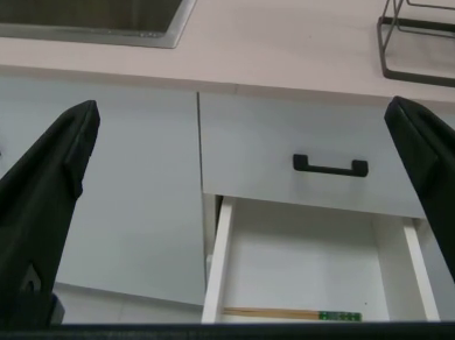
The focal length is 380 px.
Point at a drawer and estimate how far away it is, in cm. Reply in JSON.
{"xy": [314, 259], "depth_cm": 74.4}
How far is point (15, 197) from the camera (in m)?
0.089
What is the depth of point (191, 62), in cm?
49.7
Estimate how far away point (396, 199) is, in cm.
58.7
